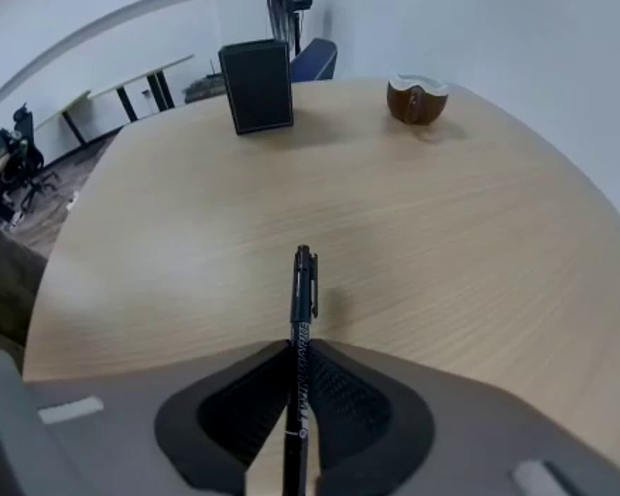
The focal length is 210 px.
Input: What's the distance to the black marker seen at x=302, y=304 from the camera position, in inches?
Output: ~4.5 in.
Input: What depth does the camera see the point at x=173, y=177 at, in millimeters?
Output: ~251 mm.
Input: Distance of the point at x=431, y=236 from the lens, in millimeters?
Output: ~197 mm.
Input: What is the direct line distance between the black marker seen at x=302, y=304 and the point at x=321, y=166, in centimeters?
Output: ~19.4 cm.
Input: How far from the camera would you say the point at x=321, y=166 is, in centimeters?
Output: ~25.5 cm.
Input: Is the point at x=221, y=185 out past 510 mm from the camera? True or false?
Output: False.
